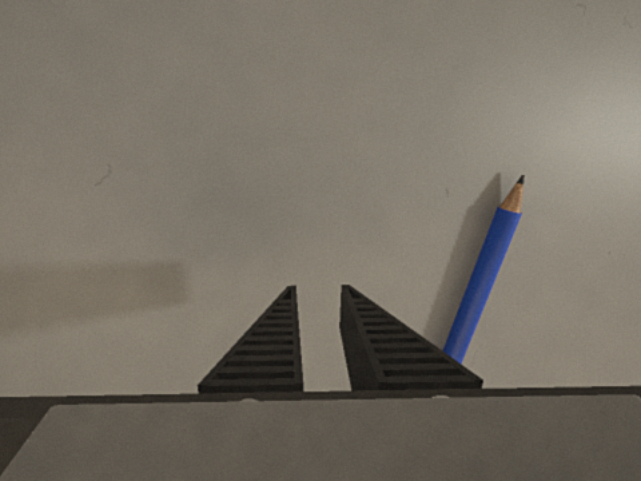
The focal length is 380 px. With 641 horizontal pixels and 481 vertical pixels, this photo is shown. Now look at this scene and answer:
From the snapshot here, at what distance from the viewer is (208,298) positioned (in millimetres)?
138

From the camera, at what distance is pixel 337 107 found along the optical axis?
12.9cm

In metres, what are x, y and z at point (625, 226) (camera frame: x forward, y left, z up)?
(0.196, -0.146, 0.007)

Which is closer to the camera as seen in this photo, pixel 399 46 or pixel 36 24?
pixel 36 24

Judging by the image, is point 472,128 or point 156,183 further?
point 472,128

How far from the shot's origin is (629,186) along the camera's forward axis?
0.614 feet

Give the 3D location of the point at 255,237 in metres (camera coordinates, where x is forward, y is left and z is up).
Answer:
(0.136, 0.024, 0.001)

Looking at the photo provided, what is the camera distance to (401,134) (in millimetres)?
141

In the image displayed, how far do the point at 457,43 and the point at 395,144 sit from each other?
0.039m

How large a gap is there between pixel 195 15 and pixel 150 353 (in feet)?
0.377

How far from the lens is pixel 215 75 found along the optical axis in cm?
11.4

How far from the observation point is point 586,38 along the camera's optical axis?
15.2 cm

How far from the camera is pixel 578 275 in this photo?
0.198 m

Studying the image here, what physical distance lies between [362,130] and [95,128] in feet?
0.282

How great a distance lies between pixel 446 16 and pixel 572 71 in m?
0.060

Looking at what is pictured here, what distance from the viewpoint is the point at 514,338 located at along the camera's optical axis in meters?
0.199
